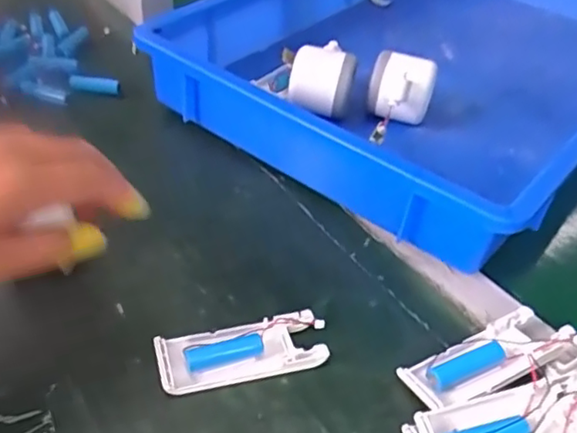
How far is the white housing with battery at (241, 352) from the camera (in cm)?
38.7
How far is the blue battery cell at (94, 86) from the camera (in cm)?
60.4
